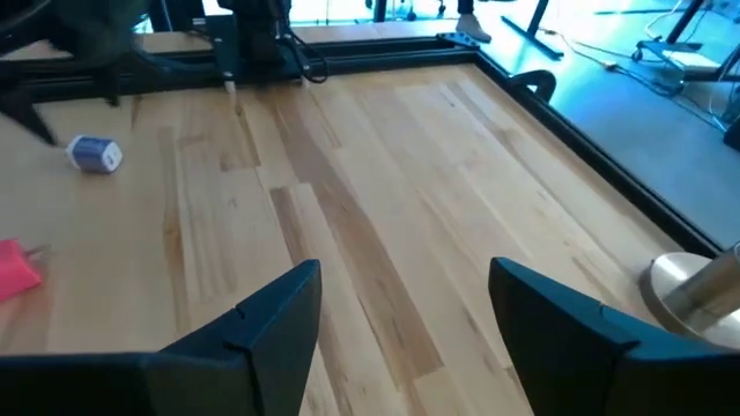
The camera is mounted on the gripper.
What's the along-axis gap between the gripper tips and the pink plug block?
5.9 inches
Lining up with the pink plug block — what's the left/right and up/down move for the gripper?
left by 11.2 inches, down by 3.6 inches
